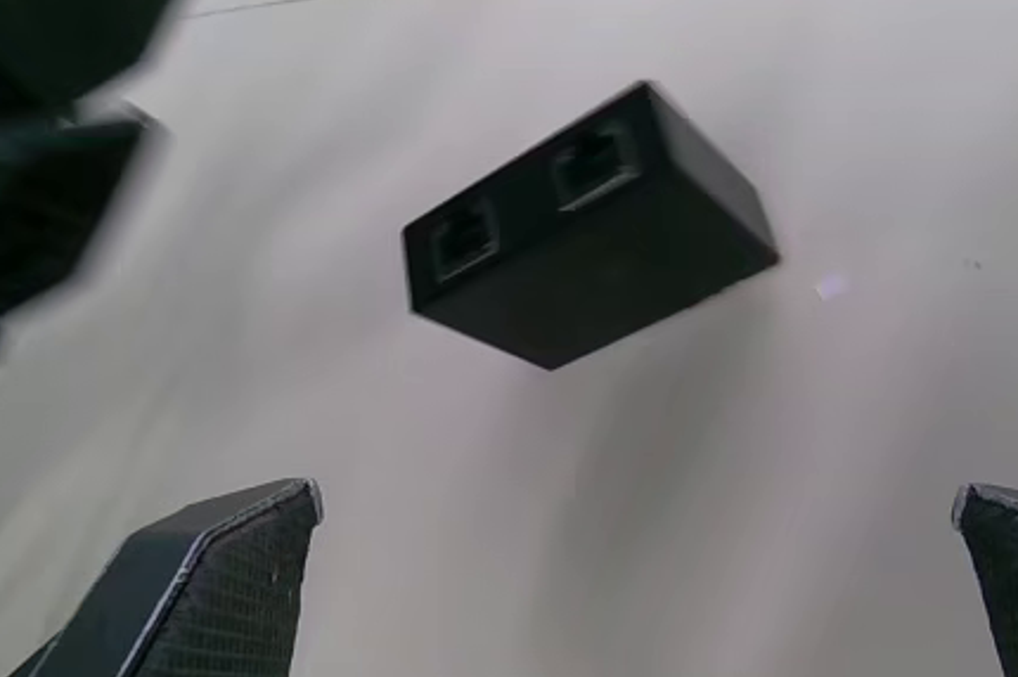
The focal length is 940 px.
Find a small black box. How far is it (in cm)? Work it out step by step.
Position in the image: (626, 221)
Edges: (424, 316), (729, 163)
Size in pixels = sqrt((729 - 424)^2 + (316 - 163)^2) = 341 px
Real size ≈ 6.0 cm
Depth = focal length * real size / size in pixels = 940 * 6.0 / 341 = 16.5 cm
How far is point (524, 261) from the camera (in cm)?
15.9
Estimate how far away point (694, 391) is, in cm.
18.1
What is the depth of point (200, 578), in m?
0.07
